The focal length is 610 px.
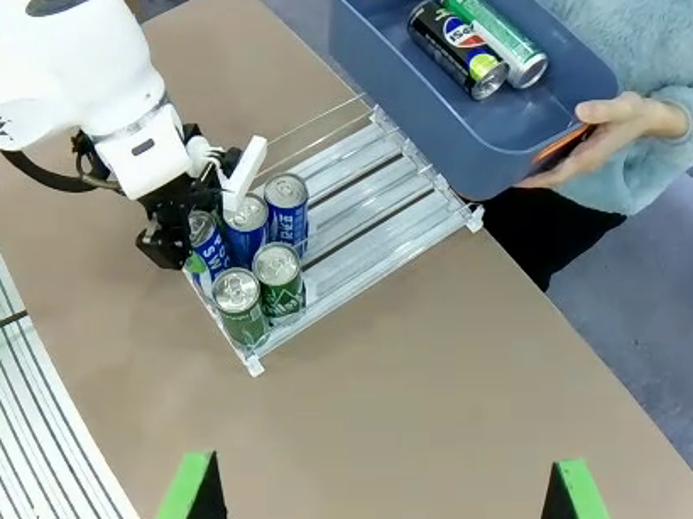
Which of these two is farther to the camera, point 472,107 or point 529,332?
point 529,332

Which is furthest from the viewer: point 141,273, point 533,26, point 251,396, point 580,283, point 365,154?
point 580,283

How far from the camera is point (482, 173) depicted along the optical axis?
58.8 cm

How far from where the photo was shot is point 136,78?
1.598 ft

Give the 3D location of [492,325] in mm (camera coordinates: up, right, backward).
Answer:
(-85, 191, -776)

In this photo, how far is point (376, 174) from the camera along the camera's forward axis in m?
0.871

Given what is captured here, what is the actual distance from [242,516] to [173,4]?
85.92 inches

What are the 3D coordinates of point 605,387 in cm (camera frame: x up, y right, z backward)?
(-16.7, 34.3, -74.0)

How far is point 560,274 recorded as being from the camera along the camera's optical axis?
1826 millimetres

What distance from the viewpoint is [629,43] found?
0.620 m

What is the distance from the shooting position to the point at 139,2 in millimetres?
2287

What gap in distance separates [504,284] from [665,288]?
4.307 feet

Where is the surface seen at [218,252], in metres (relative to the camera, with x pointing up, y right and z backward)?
(0.009, -0.147, -0.692)

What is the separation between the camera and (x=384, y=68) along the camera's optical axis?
0.634 metres

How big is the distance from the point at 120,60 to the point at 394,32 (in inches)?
14.70

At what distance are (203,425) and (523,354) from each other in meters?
0.417

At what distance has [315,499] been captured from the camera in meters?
0.676

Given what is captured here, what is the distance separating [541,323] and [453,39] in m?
0.384

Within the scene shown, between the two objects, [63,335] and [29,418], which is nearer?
[63,335]

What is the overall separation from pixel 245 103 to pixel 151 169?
45.9cm

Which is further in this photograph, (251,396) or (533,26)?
(251,396)

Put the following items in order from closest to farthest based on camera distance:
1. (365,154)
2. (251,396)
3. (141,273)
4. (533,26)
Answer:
(533,26)
(251,396)
(141,273)
(365,154)

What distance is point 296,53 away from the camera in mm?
990
